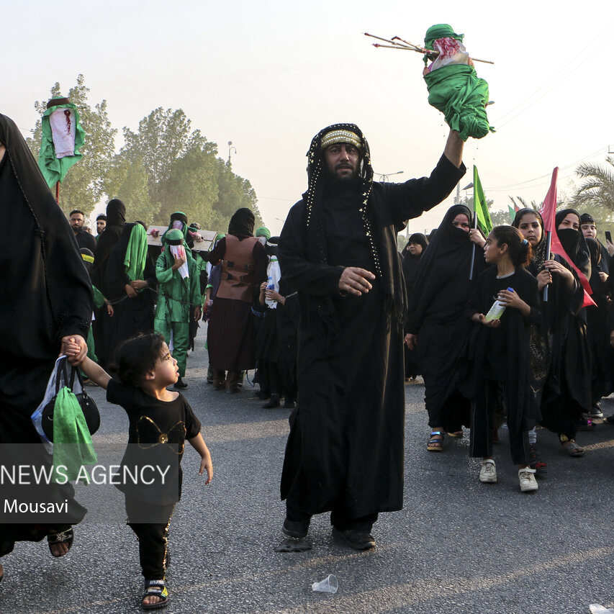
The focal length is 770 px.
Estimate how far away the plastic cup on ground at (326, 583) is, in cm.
313.5
